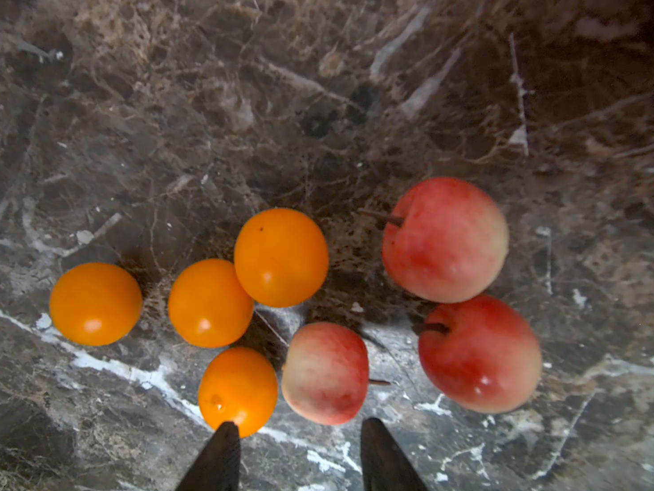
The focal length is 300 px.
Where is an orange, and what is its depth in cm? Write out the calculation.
Pixel: (237, 392)
Edge pixels: (202, 380), (276, 402)
Apparent size = sqrt((276 - 202)**2 + (402 - 380)**2) = 77 px
Actual size ~ 3.1 cm
Depth = focal length * actual size / apparent size = 300 * 3.1 / 77 = 12.1 cm
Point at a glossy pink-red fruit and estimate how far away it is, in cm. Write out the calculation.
Pixel: (481, 362)
Edge pixels: (449, 397), (513, 309)
Apparent size = sqrt((513 - 449)**2 + (397 - 309)**2) = 109 px
Actual size ~ 3.3 cm
Depth = focal length * actual size / apparent size = 300 * 3.3 / 109 = 9.1 cm
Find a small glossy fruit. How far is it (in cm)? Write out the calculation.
Pixel: (211, 307)
Edge pixels: (187, 267), (229, 343)
Apparent size = sqrt((229 - 187)**2 + (343 - 267)**2) = 87 px
Actual size ~ 3.1 cm
Depth = focal length * actual size / apparent size = 300 * 3.1 / 87 = 10.7 cm
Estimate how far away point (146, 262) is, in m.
0.140
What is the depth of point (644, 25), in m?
0.086
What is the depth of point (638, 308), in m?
0.106
